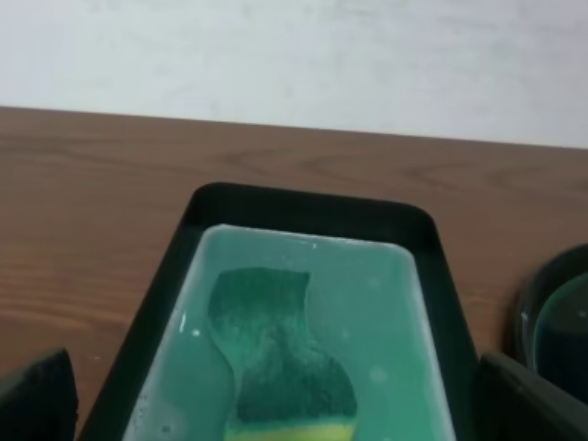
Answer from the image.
- lens-to-teal dish at (151, 338) distance (centimeters): 30
- the teal dish at (151, 338) offset from gripper (L/R) (centimeters): left 7
- Euclidean distance to the sponge at (268, 338) from fingertips (centimeters): 18
